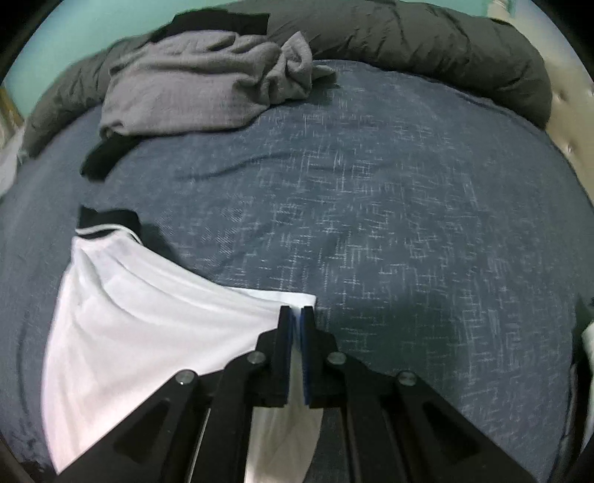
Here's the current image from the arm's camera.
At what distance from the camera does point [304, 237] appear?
0.155 meters
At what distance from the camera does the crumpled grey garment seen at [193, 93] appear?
0.200 meters
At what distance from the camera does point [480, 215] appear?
0.159 meters
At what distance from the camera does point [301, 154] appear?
0.197 meters
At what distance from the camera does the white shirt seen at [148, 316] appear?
0.126 meters
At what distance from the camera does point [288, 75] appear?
0.211 meters
